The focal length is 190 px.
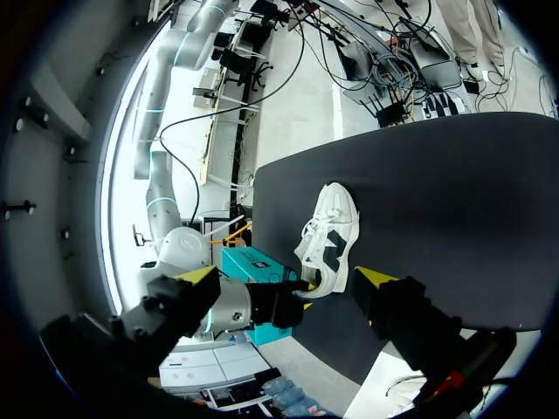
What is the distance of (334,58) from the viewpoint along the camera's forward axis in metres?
1.416

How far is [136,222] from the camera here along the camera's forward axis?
2363 mm

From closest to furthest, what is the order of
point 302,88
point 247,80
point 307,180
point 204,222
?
point 307,180 < point 302,88 < point 204,222 < point 247,80

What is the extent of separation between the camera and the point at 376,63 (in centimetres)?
72.0

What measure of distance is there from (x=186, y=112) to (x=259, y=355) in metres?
4.759

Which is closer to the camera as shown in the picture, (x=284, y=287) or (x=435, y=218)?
(x=435, y=218)

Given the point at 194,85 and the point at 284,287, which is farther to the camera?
the point at 194,85

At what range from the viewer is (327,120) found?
5.121 feet

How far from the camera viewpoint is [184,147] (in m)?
2.856

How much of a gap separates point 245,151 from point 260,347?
3.644 metres

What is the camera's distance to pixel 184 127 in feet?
9.271

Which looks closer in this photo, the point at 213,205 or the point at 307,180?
the point at 307,180

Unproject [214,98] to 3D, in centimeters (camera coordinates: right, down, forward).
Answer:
(-130.9, -192.3, 278.0)

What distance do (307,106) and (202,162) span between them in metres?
2.014

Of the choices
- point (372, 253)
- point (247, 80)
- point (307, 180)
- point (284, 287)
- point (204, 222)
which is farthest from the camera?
point (247, 80)

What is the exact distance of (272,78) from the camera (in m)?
2.573

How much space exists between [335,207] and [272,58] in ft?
11.792

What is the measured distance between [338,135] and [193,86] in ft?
10.747

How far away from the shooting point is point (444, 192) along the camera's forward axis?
24.2 cm

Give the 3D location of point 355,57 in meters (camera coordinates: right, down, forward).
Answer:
(0.454, -0.952, 0.848)

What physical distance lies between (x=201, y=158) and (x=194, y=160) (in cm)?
18.7

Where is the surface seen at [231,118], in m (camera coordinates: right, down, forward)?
(-1.127, -1.743, 3.364)

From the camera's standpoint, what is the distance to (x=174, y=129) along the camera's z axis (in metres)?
2.722
